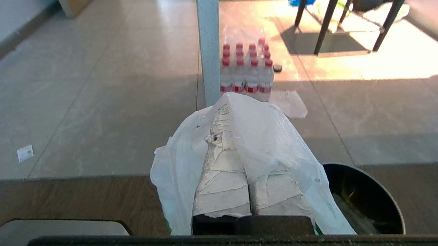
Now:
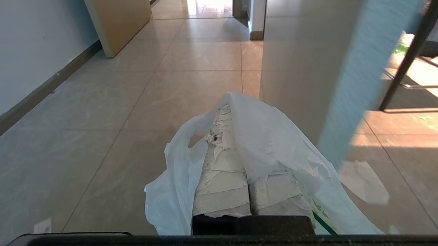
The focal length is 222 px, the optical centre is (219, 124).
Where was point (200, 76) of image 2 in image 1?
[161, 32]
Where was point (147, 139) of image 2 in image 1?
[112, 84]
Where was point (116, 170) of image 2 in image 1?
[86, 108]
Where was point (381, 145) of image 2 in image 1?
[309, 79]
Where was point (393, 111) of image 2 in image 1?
[324, 55]
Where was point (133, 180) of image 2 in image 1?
[102, 114]
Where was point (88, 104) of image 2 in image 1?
[54, 59]
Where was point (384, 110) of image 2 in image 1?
[317, 54]
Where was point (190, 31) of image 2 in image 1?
out of view
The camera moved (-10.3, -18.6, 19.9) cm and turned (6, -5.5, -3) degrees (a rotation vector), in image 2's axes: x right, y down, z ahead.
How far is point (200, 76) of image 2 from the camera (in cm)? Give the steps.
In image 1: (161, 32)
Lens distortion: small
Without the rotation = (161, 32) rotated by (-6, 5.5, 3) degrees = (189, 57)
Parallax in y = 57 - 76 = -19 px
Pixels from centre = 57 - 124 = -67 px
Depth = (focal length * move down - pixels from centre * move ahead) / parallax = (222 * (-18.6) - (-67) * 19.9) / (-19) = (-4129.2 - (-1333.3)) / (-19) = -2795.9 / (-19) = 147.2 cm
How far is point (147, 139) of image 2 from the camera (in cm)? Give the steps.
In image 1: (112, 84)
Lens distortion: small
Without the rotation = (112, 84) rotated by (-6, 5.5, 3) degrees = (140, 104)
Parallax in y = 104 - 139 = -35 px
Pixels from centre = 104 - 124 = -20 px
Depth = (focal length * move down - pixels from centre * move ahead) / parallax = (222 * (-18.6) - (-20) * 19.9) / (-35) = (-4129.2 - (-398)) / (-35) = -3731.2 / (-35) = 106.6 cm
